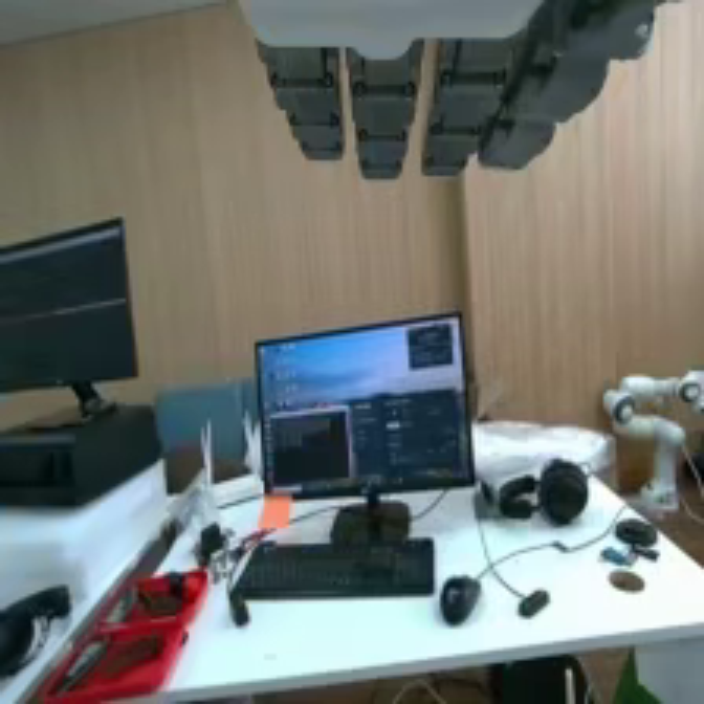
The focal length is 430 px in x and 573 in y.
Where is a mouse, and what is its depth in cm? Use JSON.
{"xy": [460, 595], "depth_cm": 80.7}
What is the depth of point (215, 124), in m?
2.792
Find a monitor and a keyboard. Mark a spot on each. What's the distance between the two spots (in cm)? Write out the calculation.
Monitor: at (372, 413), depth ~ 110.3 cm
Keyboard: at (407, 567), depth ~ 94.0 cm
Gap in the image plane ~ 24.7 cm
Depth gap = 110.3 - 94.0 = 16.3 cm
Total distance = sqrt(gap in the image plane**2 + depth gap**2) = sqrt(24.7**2 + 16.3**2) = 29.6 cm
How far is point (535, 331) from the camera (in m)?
2.608
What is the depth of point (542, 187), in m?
2.554
